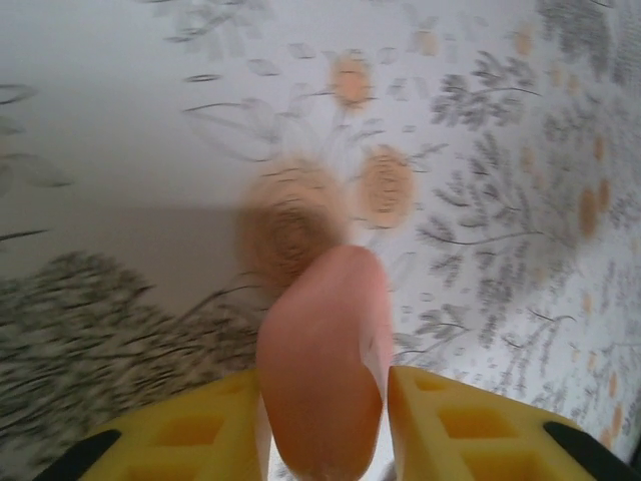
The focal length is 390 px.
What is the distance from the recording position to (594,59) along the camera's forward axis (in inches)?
11.31

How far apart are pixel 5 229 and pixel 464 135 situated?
0.544 ft

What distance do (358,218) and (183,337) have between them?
67 mm

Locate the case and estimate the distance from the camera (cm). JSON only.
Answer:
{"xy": [322, 342], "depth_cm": 7.9}

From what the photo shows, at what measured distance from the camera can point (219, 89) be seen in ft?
0.329

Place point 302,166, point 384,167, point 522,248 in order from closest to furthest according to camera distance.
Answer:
point 302,166 → point 384,167 → point 522,248

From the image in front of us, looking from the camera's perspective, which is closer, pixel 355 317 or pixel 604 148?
pixel 355 317

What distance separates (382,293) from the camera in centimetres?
10.8

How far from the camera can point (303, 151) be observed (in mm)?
118

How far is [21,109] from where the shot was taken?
0.074m

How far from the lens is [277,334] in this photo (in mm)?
79

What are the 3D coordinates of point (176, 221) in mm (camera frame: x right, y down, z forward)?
(-35, -5, 94)

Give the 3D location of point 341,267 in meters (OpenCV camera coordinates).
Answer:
(0.004, 0.006, 0.098)

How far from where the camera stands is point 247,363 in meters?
0.107

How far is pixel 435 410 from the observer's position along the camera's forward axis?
0.228ft

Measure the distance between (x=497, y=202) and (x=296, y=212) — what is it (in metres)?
0.124

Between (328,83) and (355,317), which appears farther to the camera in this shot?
(328,83)

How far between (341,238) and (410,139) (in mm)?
52
